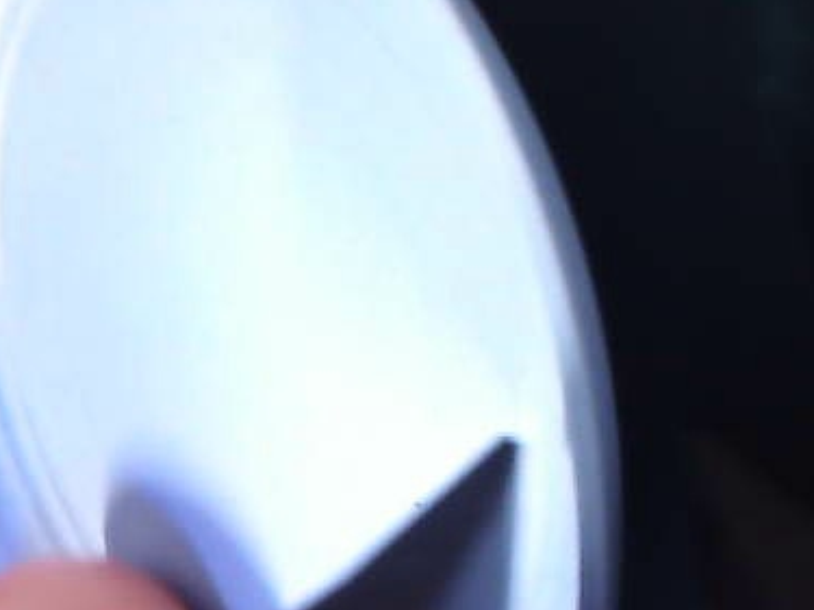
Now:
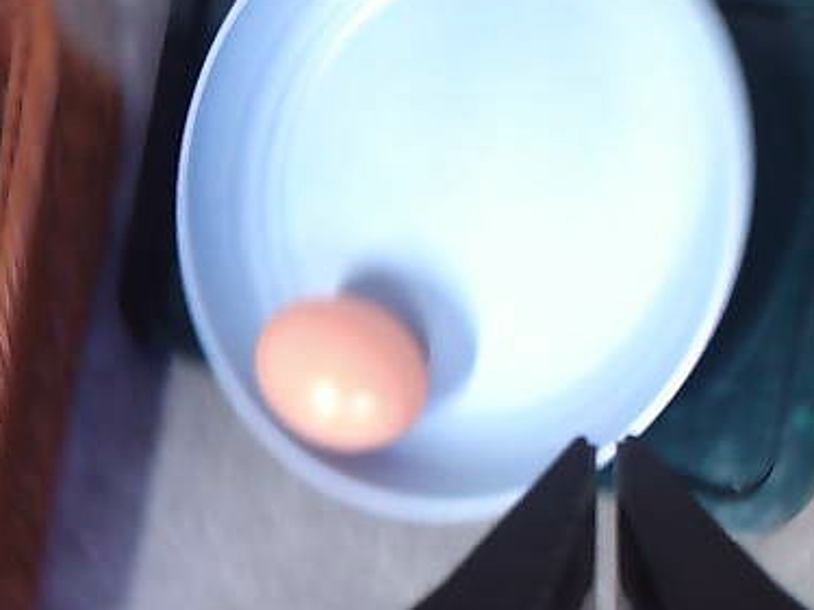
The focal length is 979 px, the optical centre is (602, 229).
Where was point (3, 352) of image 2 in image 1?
out of view
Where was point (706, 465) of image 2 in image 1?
out of view
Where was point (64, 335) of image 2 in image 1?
out of view
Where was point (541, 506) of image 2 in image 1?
on the gripper
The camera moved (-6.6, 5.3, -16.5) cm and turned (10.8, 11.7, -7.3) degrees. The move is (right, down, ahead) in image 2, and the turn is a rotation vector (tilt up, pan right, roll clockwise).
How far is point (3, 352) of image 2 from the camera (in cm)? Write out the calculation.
Match in image 1: out of view, so can't triangulate
Depth by eye ~ 32.7 cm
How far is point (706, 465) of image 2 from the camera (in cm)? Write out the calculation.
Match in image 1: out of view, so can't triangulate
Depth by eye ~ 28.8 cm
